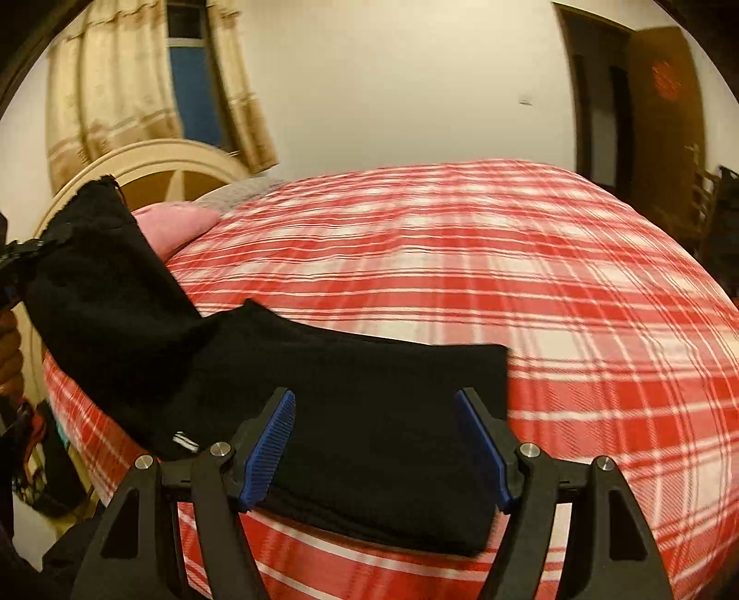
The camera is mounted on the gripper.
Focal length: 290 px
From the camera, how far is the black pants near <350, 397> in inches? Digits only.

9.2

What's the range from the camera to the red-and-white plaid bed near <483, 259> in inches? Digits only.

15.4

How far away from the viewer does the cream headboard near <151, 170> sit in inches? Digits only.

36.5

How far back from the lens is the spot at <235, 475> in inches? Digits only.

2.5

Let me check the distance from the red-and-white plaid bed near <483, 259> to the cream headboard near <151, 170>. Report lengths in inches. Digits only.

58.8

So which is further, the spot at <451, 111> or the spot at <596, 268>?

spot at <451, 111>

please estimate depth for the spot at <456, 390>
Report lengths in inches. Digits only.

8.7

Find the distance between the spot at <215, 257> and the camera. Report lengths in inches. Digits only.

24.8

